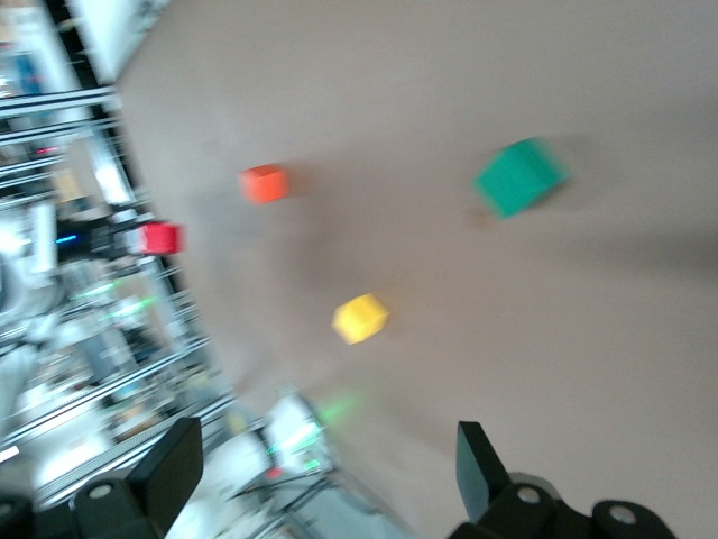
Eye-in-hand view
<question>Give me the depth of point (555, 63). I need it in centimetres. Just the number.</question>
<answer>36.1</answer>
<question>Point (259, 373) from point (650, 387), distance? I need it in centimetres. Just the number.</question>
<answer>111.1</answer>
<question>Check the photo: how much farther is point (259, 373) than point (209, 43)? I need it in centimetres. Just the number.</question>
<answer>54.6</answer>
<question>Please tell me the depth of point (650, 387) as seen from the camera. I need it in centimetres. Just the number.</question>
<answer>41.0</answer>
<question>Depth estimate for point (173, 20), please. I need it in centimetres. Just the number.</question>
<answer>85.8</answer>
